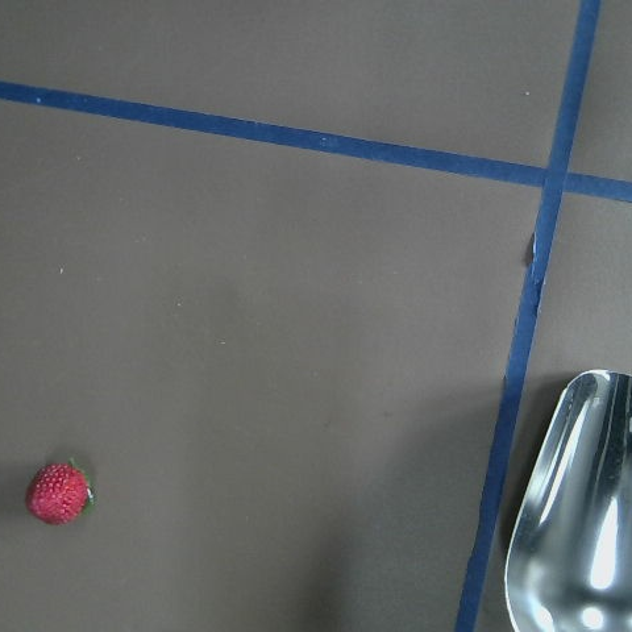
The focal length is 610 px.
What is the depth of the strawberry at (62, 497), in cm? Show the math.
Physical size ≈ 3.1 cm
Opposite edges: (37, 473), (78, 513)
Apparent size = √((78 − 37)² + (513 − 473)²) = 57 px
Distance from the camera = focal length × physical size / apparent size = 610 × 3.1 / 57 = 33.2 cm
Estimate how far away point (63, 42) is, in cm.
34.0
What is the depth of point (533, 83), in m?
0.31
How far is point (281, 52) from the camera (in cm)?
32.7
